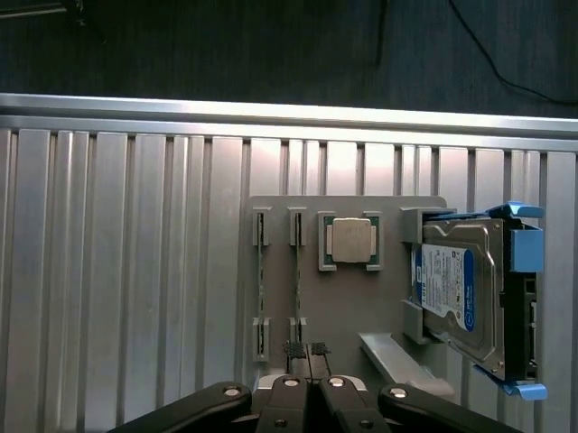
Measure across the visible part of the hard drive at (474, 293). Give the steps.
Physical size: about 10.0 cm
Endpoints: (473, 219), (475, 363)
Size in the image = sqrt((475 - 473)^2 + (363 - 219)^2) = 144 px
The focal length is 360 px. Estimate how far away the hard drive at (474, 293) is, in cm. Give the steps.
Distance = focal length * physical size / size in the image = 360 * 10.0 / 144 = 25.0 cm
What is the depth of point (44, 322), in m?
0.358
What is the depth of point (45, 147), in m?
0.363
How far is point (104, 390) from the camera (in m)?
0.359
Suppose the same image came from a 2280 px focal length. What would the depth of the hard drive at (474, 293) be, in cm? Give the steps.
Distance = focal length * physical size / size in the image = 2280 * 10.0 / 144 = 158.3 cm
